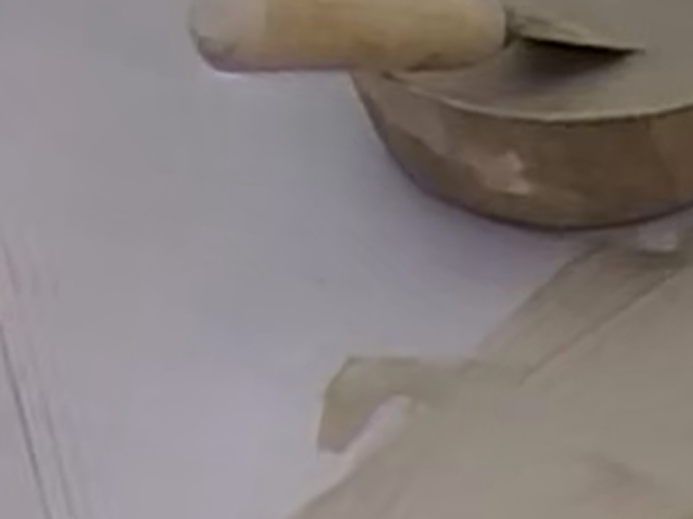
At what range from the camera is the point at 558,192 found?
56.9 centimetres

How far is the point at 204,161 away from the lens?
0.65 m

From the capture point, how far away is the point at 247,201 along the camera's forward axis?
63.3cm

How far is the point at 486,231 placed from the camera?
58.8 centimetres

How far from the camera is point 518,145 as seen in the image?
54.8 centimetres

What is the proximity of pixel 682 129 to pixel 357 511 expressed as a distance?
0.534 ft

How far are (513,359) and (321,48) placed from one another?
0.12m

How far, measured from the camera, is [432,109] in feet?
1.80

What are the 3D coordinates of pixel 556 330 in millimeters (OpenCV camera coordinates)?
(70, 24, 557)

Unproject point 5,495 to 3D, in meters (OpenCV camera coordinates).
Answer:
(-0.104, 0.073, 0.529)

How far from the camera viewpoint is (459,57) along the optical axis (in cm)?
55.1

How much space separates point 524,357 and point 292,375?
0.08 m

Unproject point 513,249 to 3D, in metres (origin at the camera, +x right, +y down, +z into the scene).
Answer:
(0.059, -0.004, 0.584)

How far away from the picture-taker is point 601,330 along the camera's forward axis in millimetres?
556

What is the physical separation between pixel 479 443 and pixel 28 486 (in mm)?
140

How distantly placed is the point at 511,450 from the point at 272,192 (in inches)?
6.16

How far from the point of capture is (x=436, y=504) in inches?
20.19

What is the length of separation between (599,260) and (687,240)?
0.105ft
